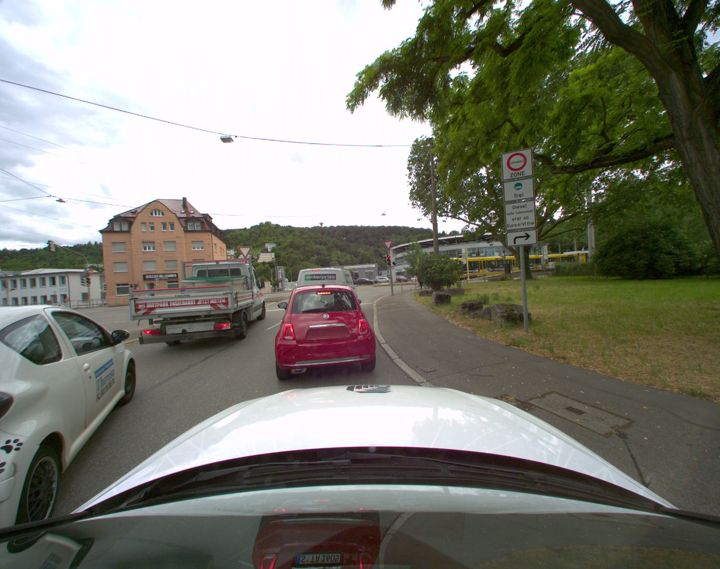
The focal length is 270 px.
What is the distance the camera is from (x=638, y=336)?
486 cm

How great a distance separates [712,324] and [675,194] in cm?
1698

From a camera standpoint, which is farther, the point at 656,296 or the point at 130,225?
the point at 130,225

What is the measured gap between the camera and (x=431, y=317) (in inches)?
355

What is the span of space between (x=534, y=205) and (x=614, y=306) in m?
4.70

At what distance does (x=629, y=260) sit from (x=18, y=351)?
27.1m

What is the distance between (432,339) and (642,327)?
4.07 m

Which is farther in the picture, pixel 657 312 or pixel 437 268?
pixel 437 268

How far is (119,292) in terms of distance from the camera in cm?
4339

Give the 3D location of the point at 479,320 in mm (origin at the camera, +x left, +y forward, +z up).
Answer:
(-3268, 7702, -1048)

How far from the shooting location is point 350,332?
4.22 m

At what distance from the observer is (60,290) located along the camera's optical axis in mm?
49057

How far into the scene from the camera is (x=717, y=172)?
3995 mm

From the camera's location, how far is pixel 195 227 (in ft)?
154

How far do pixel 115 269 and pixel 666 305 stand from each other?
60.3 m

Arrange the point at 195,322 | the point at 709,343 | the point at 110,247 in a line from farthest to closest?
the point at 110,247 > the point at 195,322 > the point at 709,343

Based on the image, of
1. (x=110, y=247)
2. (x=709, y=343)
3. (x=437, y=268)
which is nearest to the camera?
(x=709, y=343)

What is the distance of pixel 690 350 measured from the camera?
13.2 feet

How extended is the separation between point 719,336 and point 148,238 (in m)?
58.1

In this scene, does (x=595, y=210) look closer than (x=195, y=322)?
No

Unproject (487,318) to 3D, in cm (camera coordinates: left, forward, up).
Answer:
(-356, 785, -102)

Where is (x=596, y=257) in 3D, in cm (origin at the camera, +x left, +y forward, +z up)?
(-1905, 2218, 209)

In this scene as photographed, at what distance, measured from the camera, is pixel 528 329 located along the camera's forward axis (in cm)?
609
